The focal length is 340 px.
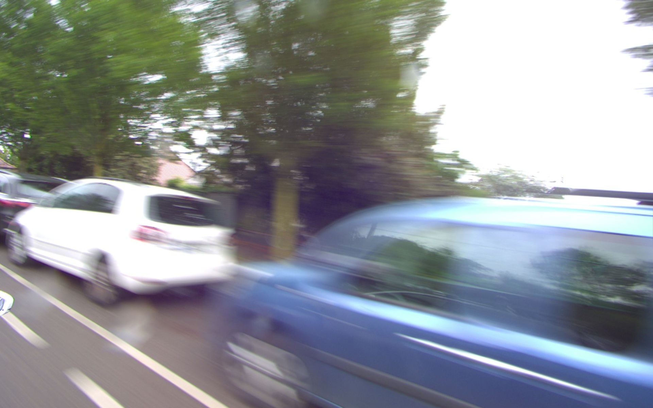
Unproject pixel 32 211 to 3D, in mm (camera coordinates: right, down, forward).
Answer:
(-4881, -31, 5549)

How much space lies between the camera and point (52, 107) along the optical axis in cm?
1039

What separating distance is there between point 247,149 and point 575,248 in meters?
7.67

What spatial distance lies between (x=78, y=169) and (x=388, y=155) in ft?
67.9

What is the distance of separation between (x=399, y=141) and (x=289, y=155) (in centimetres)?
292

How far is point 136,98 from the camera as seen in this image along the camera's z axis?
944cm

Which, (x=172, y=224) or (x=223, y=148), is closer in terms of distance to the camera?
(x=172, y=224)

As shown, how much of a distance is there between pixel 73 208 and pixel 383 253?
4.50 m

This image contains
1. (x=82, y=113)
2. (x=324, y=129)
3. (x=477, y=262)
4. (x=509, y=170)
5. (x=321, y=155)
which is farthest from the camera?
(x=509, y=170)

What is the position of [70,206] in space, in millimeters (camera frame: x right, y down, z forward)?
(-3793, -98, 4952)

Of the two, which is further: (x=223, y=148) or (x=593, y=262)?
(x=223, y=148)

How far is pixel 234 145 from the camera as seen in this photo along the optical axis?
8.84 m

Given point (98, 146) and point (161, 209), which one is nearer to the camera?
point (161, 209)

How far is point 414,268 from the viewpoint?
358cm

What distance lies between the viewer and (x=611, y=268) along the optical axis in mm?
1580

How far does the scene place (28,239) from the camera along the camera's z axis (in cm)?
534

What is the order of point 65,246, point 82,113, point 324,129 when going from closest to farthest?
point 65,246
point 324,129
point 82,113

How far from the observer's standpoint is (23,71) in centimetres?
1013

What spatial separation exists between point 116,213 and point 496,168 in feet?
105

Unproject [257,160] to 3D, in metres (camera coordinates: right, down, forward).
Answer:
(-2.12, -1.53, 10.09)

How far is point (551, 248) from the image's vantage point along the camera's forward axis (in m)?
1.77

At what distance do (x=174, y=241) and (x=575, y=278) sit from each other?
4228 millimetres

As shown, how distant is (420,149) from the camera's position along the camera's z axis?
32.1 feet
